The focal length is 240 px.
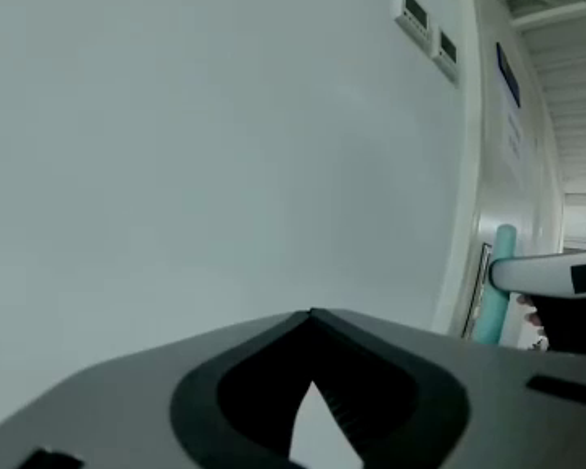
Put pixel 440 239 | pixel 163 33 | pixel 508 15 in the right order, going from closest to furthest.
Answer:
pixel 163 33
pixel 440 239
pixel 508 15

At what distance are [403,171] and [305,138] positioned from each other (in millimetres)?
170

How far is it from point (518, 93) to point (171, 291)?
51.48 inches

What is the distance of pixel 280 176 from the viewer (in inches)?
9.21

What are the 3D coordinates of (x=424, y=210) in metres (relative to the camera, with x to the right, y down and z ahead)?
(0.213, -0.035, 0.365)

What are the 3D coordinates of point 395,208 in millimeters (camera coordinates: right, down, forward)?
(144, -34, 327)

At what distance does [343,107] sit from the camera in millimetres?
257

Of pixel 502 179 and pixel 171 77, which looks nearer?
pixel 171 77

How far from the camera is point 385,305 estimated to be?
1.138 ft

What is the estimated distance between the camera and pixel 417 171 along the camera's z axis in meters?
0.34

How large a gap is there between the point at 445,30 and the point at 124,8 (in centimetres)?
58.7

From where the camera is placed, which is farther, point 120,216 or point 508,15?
point 508,15

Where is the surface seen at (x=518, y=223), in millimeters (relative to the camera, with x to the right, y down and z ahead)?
(864, -7, 731)

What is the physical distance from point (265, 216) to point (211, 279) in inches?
2.98

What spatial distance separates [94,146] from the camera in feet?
0.51

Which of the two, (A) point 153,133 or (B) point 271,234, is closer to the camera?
(A) point 153,133

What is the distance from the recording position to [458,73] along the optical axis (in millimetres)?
379

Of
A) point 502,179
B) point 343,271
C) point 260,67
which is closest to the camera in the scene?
point 260,67

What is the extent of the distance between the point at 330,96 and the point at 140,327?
29.8 cm

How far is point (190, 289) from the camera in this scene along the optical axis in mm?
210

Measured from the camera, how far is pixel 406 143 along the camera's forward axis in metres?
0.32

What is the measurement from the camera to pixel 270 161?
0.23 m

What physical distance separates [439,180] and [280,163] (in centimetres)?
31.0
